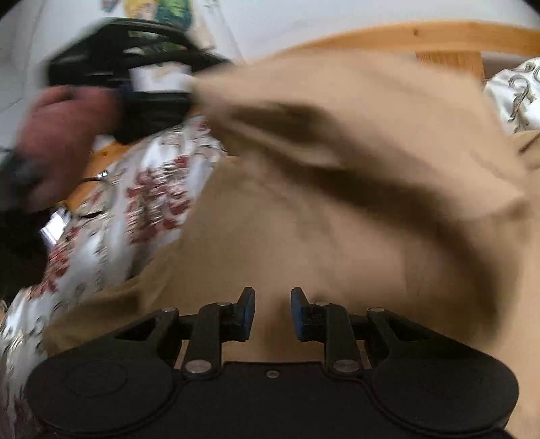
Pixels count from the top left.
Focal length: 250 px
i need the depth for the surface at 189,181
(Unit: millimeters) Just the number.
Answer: 431
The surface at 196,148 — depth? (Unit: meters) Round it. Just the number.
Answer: 0.45
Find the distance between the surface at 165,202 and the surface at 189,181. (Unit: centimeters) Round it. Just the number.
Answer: 6
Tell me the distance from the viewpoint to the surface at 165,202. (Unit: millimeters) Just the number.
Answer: 419
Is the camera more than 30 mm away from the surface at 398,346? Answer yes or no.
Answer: yes
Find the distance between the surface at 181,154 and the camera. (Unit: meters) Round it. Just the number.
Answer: 0.45
